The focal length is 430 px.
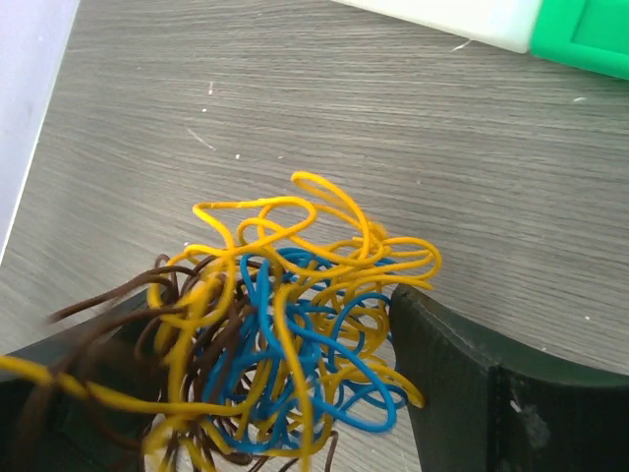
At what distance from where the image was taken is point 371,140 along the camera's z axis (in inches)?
9.61

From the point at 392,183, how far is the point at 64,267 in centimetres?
31.4

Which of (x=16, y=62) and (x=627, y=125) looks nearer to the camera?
(x=627, y=125)

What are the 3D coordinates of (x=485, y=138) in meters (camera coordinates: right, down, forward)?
(0.083, -0.048, 0.214)

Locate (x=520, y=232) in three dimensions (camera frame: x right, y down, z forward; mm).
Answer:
(93, -1, 199)

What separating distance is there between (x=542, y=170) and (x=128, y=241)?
29.2cm

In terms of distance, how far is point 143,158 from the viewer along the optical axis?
0.345 meters

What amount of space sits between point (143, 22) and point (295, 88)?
20.1 cm

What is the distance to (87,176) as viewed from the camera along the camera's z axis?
1.254 feet

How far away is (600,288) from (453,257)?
0.197ft

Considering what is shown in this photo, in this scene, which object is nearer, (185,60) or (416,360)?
(416,360)

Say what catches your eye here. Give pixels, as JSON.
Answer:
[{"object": "cables", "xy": [300, 324]}]

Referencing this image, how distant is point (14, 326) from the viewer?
0.406m

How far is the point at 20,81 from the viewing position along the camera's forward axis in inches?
19.45

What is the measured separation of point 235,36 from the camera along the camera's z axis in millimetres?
315

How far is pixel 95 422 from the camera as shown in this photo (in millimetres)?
85

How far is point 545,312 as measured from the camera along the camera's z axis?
0.188 metres
